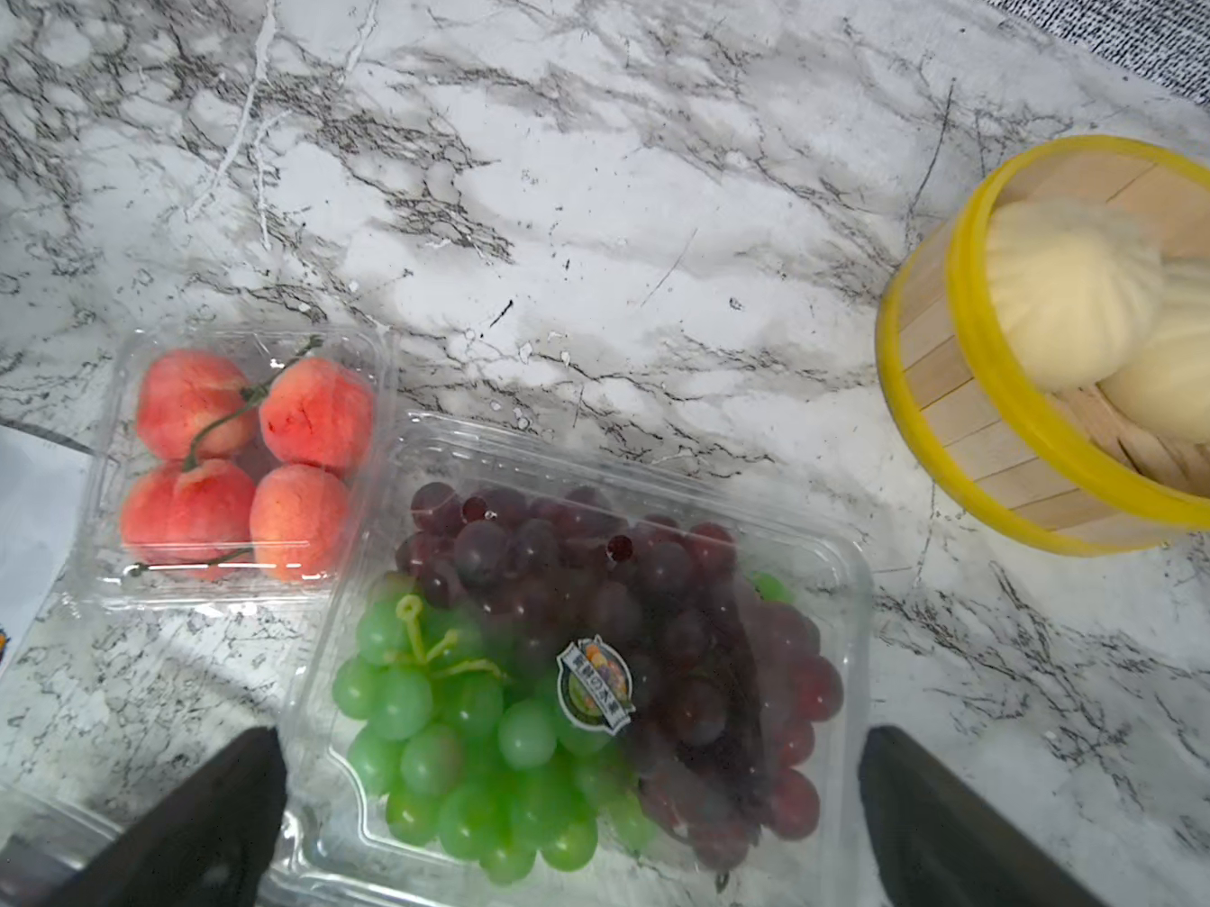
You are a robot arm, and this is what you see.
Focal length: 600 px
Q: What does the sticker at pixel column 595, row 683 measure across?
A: 2.1 centimeters
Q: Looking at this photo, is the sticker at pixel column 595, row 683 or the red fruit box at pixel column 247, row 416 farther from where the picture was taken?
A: the red fruit box
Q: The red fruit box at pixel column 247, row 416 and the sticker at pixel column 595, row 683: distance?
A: 16.0 centimeters
